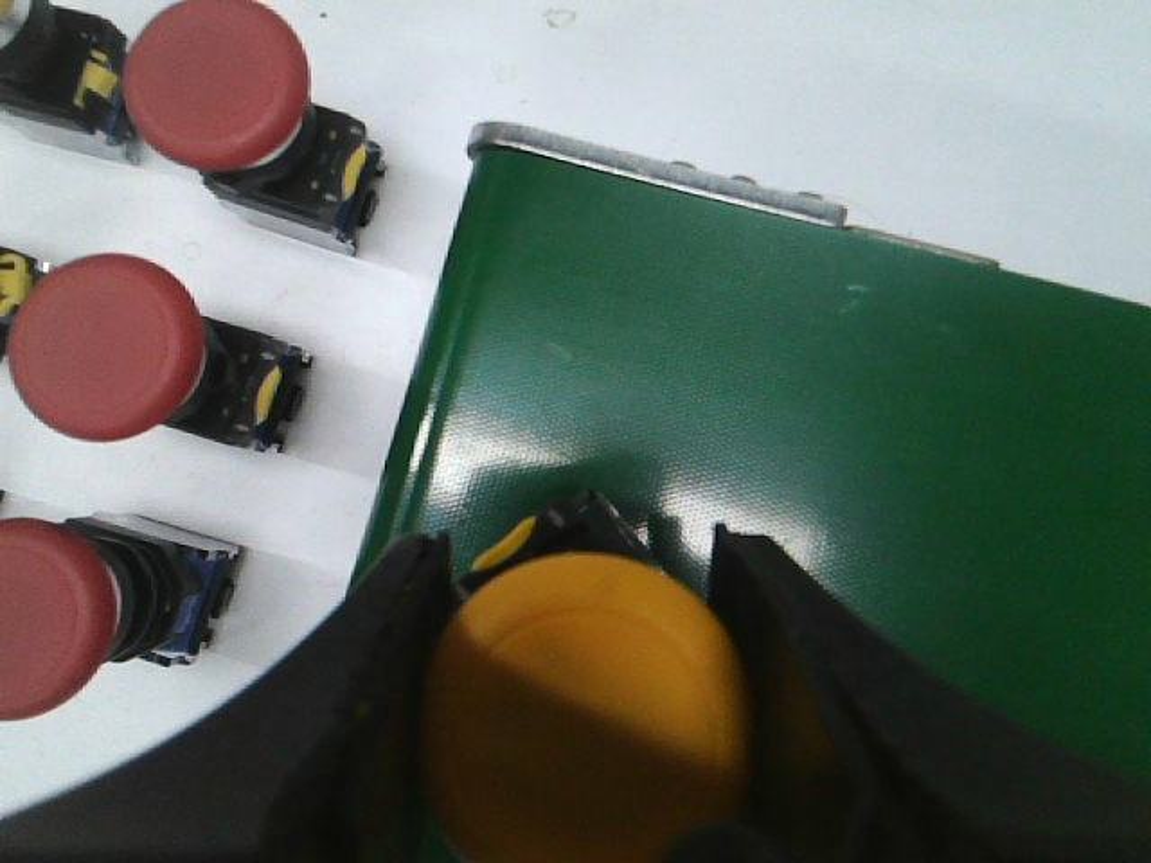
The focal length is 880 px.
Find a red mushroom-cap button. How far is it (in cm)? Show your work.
Position in the image: (58, 594)
Endpoints: (59, 527), (59, 703)
Span in pixels = 703 - 527 = 176 px
Real span ≈ 3.3 cm
Distance from the camera = focal length · real span / span in pixels = 880 · 3.3 / 176 = 16.5 cm
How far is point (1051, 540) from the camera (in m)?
0.174
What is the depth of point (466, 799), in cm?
10.0
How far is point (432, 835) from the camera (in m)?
0.137
